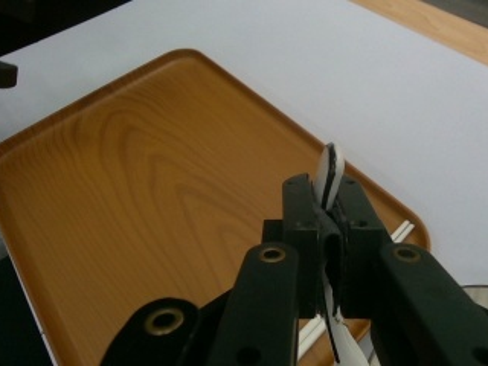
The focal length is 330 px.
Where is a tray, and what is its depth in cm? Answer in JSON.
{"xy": [133, 186], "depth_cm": 31.4}
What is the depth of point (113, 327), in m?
0.25
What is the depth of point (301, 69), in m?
0.40
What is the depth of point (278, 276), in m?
0.06
